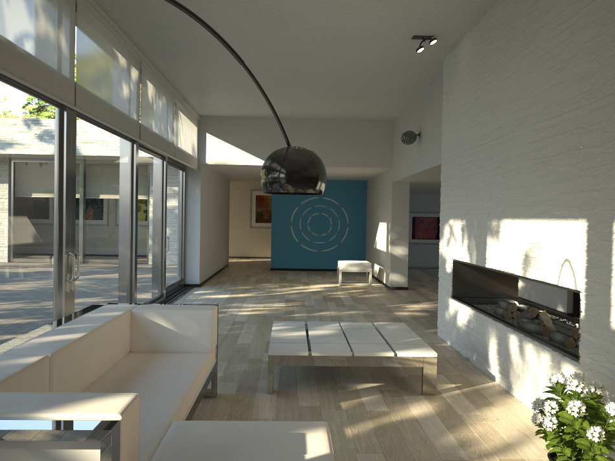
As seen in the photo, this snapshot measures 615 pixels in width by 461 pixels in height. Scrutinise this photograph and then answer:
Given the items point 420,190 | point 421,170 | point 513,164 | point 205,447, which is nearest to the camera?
point 205,447

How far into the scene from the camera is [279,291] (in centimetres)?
975

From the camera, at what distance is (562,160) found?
3446 millimetres

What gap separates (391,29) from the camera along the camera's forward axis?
5.32 metres

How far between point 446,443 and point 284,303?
5332 millimetres

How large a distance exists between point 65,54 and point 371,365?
10.5 feet

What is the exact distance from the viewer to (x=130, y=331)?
3.70 m

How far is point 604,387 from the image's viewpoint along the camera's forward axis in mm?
2550

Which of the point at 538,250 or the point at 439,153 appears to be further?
the point at 439,153

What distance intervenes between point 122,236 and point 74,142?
1.65 metres

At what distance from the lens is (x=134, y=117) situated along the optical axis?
6063 millimetres

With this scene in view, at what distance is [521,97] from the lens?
161 inches

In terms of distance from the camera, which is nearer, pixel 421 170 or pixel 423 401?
pixel 423 401

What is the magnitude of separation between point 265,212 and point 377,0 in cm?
1304

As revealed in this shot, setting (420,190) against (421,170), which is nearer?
(421,170)

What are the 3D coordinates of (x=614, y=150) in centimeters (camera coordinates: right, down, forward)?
(157, -41, 289)

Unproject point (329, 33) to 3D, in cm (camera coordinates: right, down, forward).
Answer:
(21, -190, 547)

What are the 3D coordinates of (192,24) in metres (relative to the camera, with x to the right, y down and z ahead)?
(-1.07, -1.92, 5.29)

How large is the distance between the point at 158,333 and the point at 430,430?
5.97 feet

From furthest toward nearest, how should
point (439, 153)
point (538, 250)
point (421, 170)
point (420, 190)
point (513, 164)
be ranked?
point (420, 190) → point (421, 170) → point (439, 153) → point (513, 164) → point (538, 250)

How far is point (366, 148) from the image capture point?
10.2 meters

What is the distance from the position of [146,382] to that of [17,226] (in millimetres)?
1432

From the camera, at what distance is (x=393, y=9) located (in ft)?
15.8
